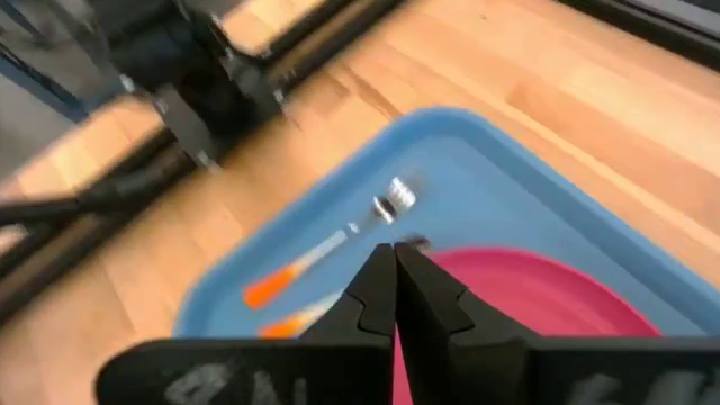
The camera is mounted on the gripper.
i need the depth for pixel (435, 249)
~31.7 centimeters
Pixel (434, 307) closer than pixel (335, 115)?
yes
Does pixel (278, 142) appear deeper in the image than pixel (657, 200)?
yes
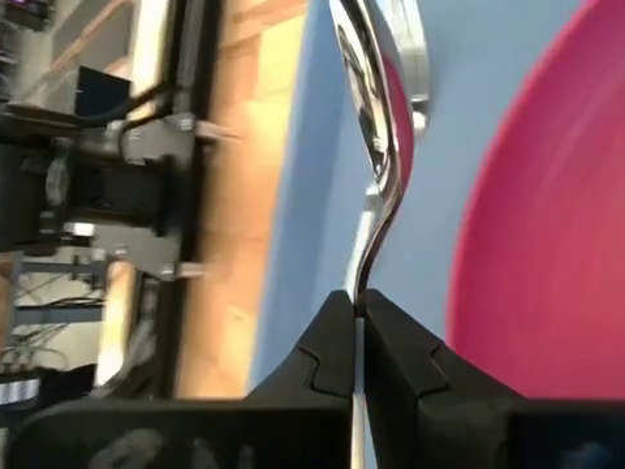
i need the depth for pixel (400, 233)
~18.3 centimeters
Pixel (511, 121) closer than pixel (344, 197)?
yes
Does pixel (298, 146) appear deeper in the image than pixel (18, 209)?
no
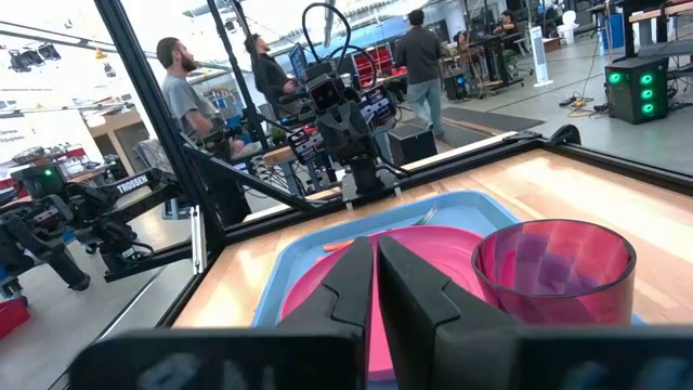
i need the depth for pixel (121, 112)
~430.4 centimeters
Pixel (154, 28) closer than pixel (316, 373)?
no
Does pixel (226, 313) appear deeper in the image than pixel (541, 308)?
yes
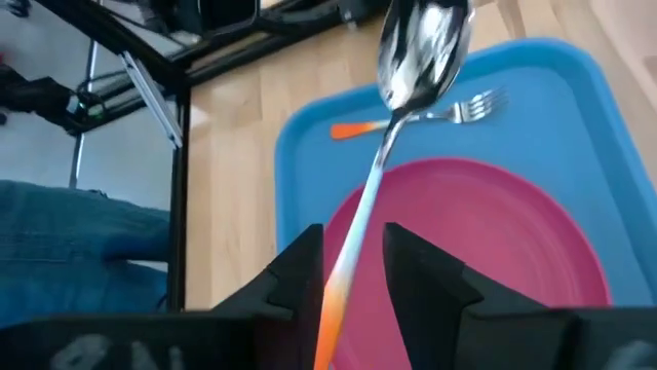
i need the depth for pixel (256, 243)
~43.2 centimeters
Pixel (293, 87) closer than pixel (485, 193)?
no
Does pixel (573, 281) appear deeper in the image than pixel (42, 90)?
no
